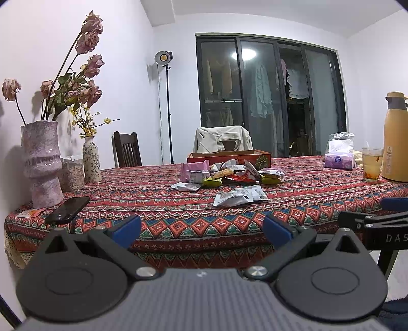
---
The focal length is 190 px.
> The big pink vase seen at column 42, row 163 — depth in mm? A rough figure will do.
Roughly 367 mm.
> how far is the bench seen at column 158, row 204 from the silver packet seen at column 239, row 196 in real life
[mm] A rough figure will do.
Estimated: 184 mm.
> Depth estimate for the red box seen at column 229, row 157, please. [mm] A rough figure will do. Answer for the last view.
I'd say 702 mm.
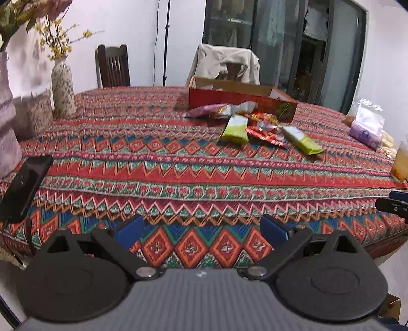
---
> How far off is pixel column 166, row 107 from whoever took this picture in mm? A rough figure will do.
Somewhere near 530 mm.
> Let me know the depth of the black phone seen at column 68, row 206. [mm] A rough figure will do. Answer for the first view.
The depth is 379 mm.
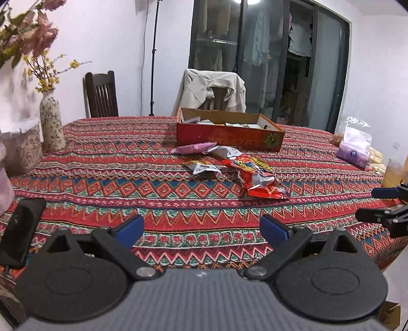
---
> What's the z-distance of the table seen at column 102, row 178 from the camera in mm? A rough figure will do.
362 mm, roughly.
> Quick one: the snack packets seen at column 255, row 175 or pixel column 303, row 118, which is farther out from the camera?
Looks like pixel column 303, row 118.
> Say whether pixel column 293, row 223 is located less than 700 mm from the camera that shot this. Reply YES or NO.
YES
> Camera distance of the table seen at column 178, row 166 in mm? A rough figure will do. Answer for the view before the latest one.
The depth is 300 mm.
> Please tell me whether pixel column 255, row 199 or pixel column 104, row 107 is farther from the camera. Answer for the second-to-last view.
It would be pixel column 104, row 107.
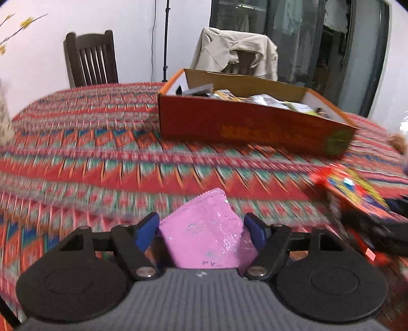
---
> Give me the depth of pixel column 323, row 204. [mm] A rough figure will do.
About 192 mm from the camera.
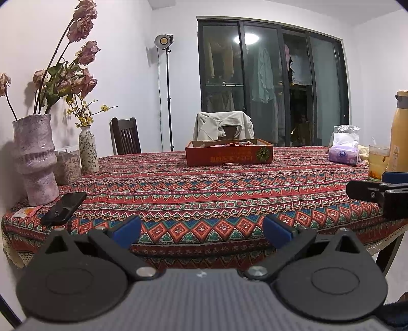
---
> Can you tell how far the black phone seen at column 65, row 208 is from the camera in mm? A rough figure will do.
The camera is 347 mm from the black phone seen at column 65, row 208.
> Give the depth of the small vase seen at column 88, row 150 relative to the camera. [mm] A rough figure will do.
Looks like 638 mm.
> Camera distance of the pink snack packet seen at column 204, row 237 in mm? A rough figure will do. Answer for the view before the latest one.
That's 124 mm.
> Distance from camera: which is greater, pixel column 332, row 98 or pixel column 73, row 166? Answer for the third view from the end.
Pixel column 332, row 98 is further.
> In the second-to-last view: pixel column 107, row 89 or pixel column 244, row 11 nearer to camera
The nearer one is pixel column 107, row 89.
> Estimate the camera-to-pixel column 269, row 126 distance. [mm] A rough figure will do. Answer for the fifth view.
Depth: 2765 mm.
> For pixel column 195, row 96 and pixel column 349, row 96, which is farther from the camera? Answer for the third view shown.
Pixel column 349, row 96 is further.
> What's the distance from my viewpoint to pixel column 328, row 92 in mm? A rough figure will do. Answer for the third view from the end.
2155 mm or so.
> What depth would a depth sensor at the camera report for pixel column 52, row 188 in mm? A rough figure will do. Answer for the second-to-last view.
About 177 mm.
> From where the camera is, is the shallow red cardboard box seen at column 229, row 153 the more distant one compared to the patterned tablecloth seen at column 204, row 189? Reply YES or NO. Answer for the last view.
YES
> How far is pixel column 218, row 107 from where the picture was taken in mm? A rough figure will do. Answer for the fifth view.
2447 mm from the camera.
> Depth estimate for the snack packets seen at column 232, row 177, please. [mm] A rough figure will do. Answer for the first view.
The snack packets seen at column 232, row 177 sits about 555 mm away.
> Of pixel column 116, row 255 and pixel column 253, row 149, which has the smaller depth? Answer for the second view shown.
Pixel column 116, row 255 is closest.
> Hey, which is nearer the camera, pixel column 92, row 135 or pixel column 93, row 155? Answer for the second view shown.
Pixel column 93, row 155 is nearer.
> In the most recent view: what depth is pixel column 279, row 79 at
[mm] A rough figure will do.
About 2492 mm.
